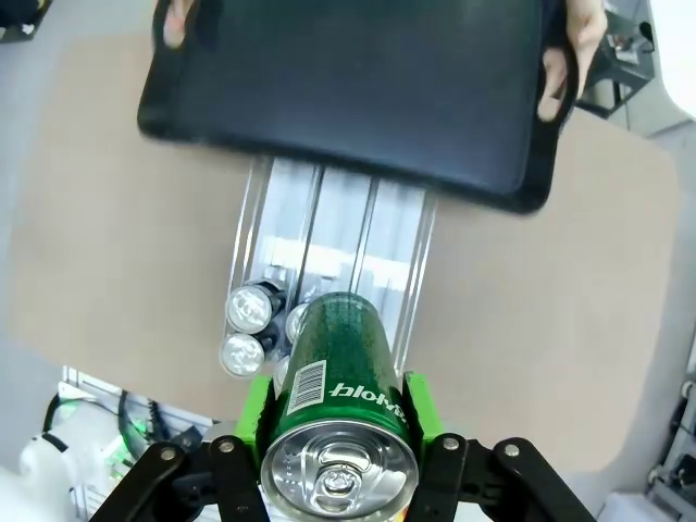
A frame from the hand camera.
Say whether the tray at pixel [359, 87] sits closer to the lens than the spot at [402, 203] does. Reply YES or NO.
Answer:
YES.
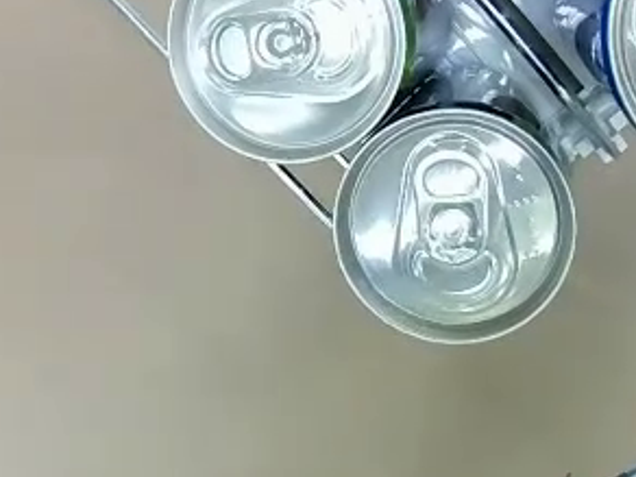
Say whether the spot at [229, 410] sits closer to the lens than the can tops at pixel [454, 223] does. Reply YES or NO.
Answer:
NO.
